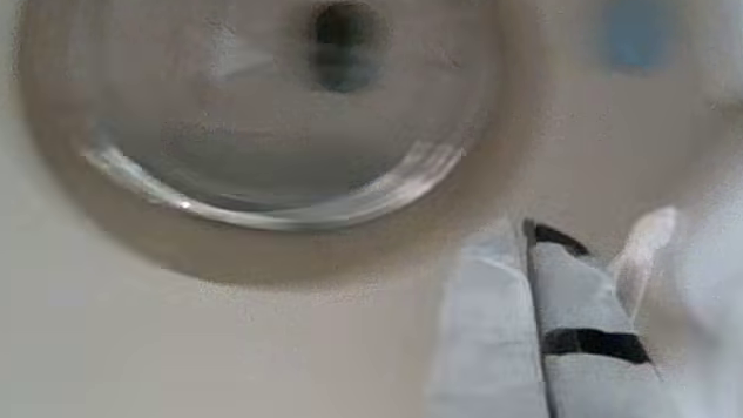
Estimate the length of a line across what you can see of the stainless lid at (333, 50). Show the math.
Real size ≈ 27.1 cm
Opposite edges: (47, 61), (501, 45)
Apparent size = √((501 - 47)² + (61 - 45)²) = 454 px
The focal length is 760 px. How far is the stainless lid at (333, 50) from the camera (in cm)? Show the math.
Distance from the camera = focal length · real size / apparent size = 760 · 27.1 / 454 = 45.4 cm
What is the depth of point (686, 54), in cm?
50.7
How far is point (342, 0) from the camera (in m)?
0.476
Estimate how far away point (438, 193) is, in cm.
44.9
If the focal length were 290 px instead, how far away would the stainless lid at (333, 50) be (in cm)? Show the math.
Distance from the camera = focal length · real size / apparent size = 290 · 27.1 / 454 = 17.3 cm
